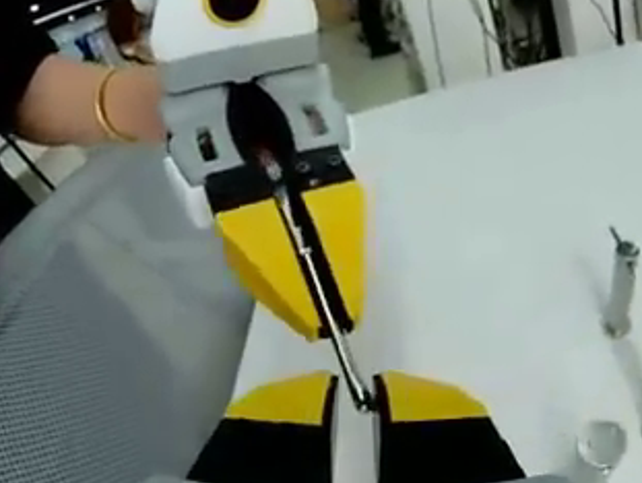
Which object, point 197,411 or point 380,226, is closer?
point 197,411

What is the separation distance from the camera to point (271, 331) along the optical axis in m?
0.323

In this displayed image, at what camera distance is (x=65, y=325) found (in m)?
0.256

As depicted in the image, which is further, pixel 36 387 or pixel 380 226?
pixel 380 226

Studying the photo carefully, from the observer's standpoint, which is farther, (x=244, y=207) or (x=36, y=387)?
(x=36, y=387)

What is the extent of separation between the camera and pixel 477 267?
0.299m

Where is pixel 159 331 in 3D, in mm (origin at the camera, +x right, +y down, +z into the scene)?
(-127, 74, 329)

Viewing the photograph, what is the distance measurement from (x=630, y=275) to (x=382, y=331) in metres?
0.160

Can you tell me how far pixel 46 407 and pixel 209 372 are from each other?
15.0 cm

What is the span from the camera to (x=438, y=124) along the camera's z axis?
0.496m

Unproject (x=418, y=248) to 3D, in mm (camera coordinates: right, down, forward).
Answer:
(76, 7, 340)

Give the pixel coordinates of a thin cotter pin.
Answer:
(343,347)

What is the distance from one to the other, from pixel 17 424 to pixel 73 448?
4.0 cm

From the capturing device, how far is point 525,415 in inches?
7.92

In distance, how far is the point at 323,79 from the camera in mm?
188

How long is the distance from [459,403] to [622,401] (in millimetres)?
161

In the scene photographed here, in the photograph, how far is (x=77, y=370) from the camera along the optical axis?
0.823 feet

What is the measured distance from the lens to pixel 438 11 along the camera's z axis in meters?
1.801
